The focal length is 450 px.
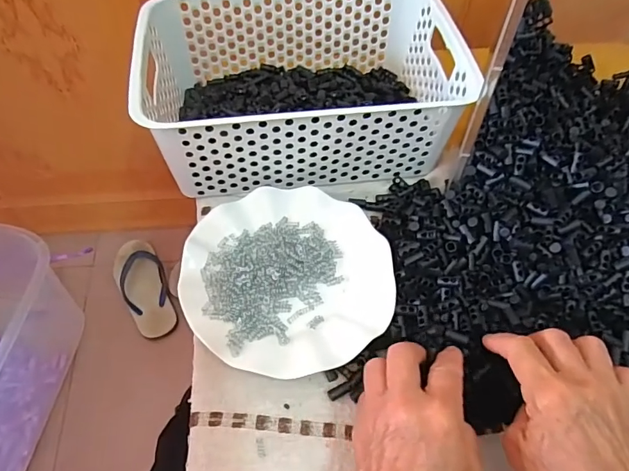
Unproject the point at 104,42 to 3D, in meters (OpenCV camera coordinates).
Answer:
(-0.301, -0.276, 0.644)

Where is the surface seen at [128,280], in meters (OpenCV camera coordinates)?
(-0.380, 0.093, 0.909)

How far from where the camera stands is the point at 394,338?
0.366 meters

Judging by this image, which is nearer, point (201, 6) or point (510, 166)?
point (510, 166)

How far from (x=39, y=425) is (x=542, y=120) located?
892 millimetres

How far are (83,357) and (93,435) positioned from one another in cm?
14.3

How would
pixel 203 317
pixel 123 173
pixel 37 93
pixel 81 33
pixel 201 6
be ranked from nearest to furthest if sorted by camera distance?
pixel 203 317 < pixel 201 6 < pixel 81 33 < pixel 37 93 < pixel 123 173

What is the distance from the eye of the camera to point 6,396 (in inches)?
29.95

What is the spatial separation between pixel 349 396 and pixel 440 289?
0.398ft

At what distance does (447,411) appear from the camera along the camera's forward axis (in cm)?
27.9

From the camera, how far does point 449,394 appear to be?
290 millimetres

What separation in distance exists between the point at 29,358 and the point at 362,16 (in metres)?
0.797

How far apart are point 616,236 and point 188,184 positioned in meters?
0.387

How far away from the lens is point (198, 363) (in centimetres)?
37.0

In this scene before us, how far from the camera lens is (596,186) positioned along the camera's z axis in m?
0.398

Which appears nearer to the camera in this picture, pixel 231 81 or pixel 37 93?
pixel 231 81

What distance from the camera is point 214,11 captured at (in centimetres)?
49.0

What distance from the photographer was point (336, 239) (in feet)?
1.417

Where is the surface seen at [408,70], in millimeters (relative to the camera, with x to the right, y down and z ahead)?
(112, -198, 551)

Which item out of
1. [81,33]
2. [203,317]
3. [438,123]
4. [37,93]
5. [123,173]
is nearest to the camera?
[203,317]

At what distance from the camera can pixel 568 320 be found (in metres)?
0.386

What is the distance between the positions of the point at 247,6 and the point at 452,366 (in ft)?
1.371

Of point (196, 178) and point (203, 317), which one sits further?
point (196, 178)
